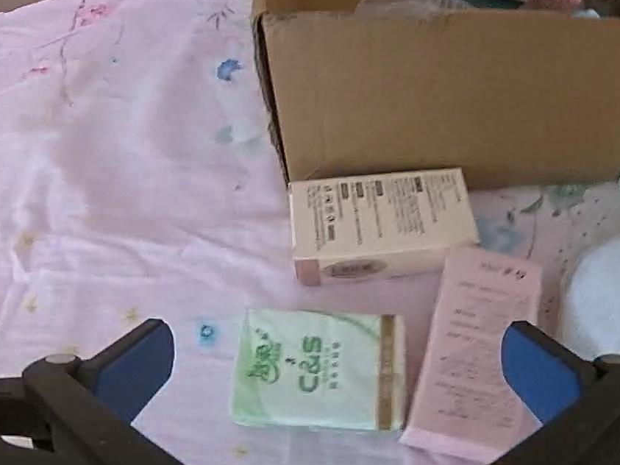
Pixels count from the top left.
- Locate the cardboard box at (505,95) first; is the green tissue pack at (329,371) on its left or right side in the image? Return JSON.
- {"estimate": "left"}
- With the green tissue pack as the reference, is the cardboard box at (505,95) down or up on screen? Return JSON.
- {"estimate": "up"}
